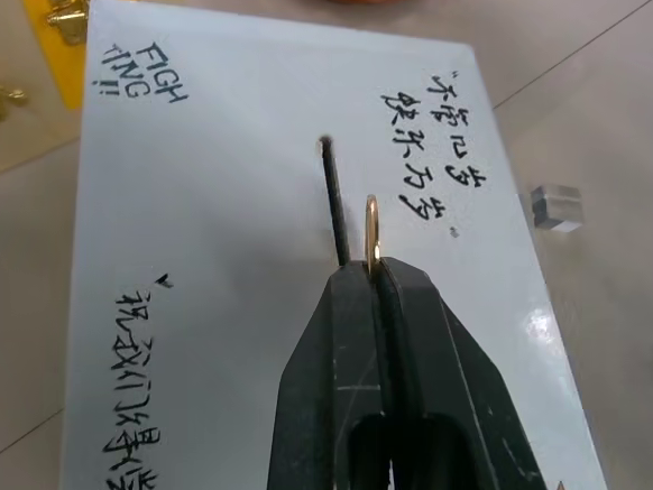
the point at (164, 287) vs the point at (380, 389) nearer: point at (380, 389)
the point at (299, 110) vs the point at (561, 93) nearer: point at (299, 110)
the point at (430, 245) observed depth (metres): 0.13
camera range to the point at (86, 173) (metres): 0.12
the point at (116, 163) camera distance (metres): 0.12
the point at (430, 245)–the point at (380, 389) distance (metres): 0.08
